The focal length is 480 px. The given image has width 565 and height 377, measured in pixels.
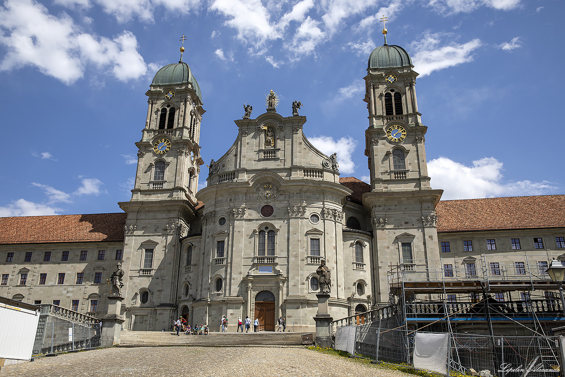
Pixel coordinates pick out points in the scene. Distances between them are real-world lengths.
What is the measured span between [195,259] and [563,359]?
3369cm

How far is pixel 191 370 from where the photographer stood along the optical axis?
18609 mm

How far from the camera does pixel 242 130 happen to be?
4562cm

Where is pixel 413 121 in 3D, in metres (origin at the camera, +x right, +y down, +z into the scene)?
(12.78, -6.58, 46.88)

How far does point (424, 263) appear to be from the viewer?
41.3 meters

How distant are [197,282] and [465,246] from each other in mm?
24687

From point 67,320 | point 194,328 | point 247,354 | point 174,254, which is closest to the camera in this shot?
point 247,354

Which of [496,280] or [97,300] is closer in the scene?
[496,280]

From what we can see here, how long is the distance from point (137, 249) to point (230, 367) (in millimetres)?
29323

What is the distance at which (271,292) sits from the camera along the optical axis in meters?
39.6

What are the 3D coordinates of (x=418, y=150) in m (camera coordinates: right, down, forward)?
(12.92, -3.65, 45.50)

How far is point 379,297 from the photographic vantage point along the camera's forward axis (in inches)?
1620

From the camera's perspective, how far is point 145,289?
146 feet

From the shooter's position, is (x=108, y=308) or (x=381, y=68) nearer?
(x=108, y=308)

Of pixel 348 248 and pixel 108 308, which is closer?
pixel 108 308

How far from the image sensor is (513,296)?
4159 cm

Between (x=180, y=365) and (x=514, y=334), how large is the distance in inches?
854

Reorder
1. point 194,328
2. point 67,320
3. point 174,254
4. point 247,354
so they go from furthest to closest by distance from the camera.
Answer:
point 174,254 > point 194,328 > point 67,320 > point 247,354

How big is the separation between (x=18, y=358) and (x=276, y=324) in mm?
20821

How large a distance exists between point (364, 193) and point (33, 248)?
34.5 metres

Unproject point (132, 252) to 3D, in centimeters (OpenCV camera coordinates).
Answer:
(-1438, 609, 4591)

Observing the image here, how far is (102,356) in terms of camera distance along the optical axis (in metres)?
23.8

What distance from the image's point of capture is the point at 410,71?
48781mm
